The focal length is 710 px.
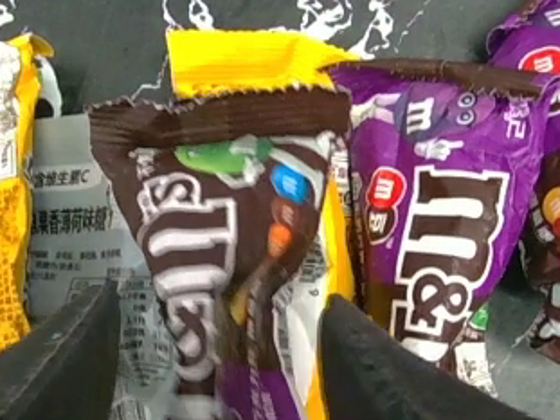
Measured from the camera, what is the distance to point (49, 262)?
187 mm

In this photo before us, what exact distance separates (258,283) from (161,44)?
0.10m

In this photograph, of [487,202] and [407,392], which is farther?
[487,202]

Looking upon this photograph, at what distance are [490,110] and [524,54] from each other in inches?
0.94

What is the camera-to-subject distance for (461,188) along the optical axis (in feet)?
0.56

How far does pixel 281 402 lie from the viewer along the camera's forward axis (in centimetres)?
13.9

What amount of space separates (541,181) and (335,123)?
0.05 metres

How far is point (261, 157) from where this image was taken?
0.15 meters

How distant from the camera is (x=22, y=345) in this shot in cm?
10.6

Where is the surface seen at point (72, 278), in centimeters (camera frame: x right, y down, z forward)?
(-5.5, 1.8, 18.5)

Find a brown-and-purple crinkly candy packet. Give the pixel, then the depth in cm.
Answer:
(236, 195), 14.7 cm

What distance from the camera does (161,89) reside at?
0.687ft

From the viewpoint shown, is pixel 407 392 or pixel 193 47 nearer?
pixel 407 392

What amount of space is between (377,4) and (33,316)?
0.13 metres

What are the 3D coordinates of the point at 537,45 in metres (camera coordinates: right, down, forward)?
(0.065, -0.041, 0.184)

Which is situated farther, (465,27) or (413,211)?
(465,27)

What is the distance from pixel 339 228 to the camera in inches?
6.87

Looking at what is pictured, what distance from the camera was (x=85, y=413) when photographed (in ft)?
0.37
